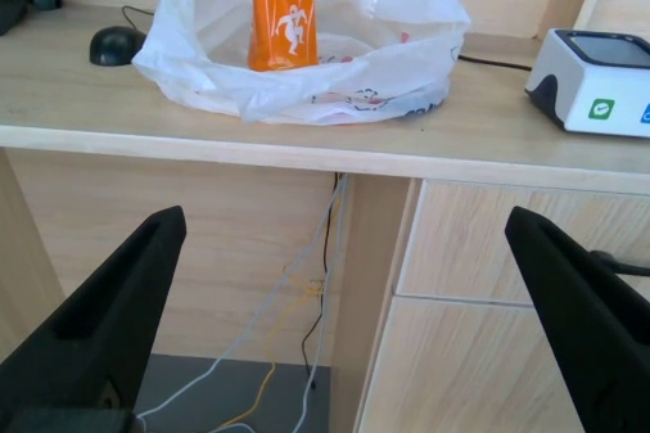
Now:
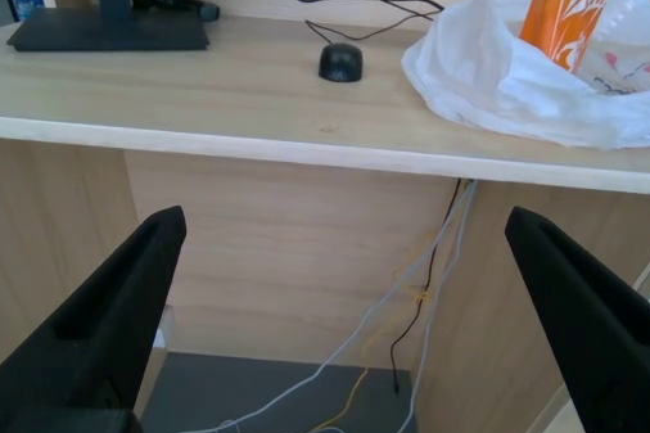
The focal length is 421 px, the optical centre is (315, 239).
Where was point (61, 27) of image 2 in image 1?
out of view
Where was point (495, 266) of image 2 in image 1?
[353, 258]
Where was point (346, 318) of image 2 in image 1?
[254, 312]
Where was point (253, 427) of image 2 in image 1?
[154, 423]
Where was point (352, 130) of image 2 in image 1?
[56, 109]
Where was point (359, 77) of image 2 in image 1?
[129, 61]
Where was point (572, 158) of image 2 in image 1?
[271, 135]
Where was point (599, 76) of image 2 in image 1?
hidden
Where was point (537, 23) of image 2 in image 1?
out of view
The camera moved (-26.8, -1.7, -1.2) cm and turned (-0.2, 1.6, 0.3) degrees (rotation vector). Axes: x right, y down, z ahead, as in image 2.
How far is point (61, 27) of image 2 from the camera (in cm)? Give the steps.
Same point in image 1: out of view, so can't triangulate
Depth by eye ~ 50.7 cm
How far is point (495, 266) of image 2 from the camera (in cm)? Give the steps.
Same point in image 1: (353, 258)
Lens distortion: small
Without the rotation = (353, 258) rotated by (0.2, -1.6, -0.3) degrees = (341, 256)
Disparity in x = 341 - 495 = -154 px
Pixels from centre = 341 - 315 = 26 px
Depth = (focal length * move right - pixels from centre * move ahead) / disparity = (421 * (-26.8) - 26 * (-1.2)) / (-154) = (-11282.8 - (-31.2)) / (-154) = -11251.6 / (-154) = 73.1 cm
